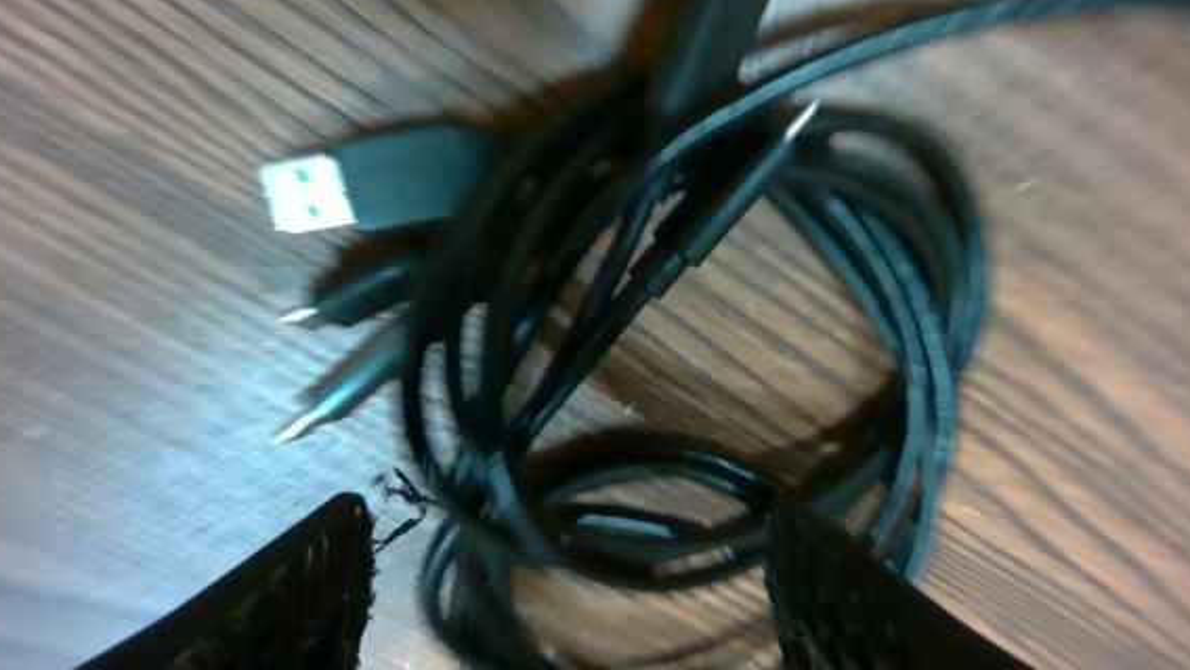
[request] Straight-line distance, the coil seen at [704, 337] to the USB plug seen at [307, 192] in cm?
[reply] In the real scene, the coil and the USB plug are separated by 7.9 cm, point to point.
[request] width check, the USB plug vs 3.4 cm: is it wider
(yes/no)
[reply] no
[request] Need the USB plug's length. [cm]
[reply] The object referred to as the USB plug is roughly 4.3 cm long.
